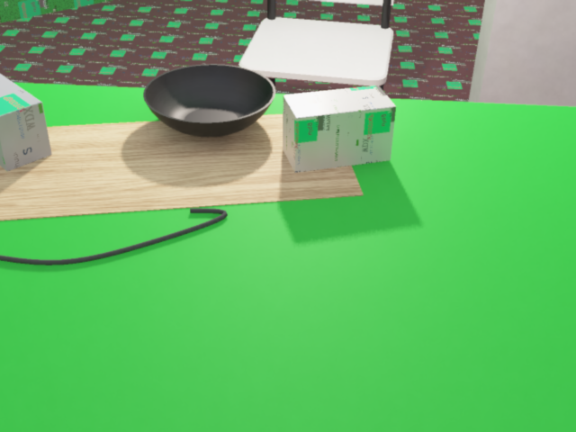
distance from camera to the bowl at <209, 99> (cm): 110.4
depth of pixel <266, 71> (cm): 226.9
depth at the box at <337, 128> (cm): 94.0
estimated depth of pixel <133, 90> (cm): 114.6
pixel <223, 109> depth estimate (cm): 109.0
estimated depth of pixel <529, 157> (cm): 100.3
pixel <248, 95> observed depth (cm): 109.2
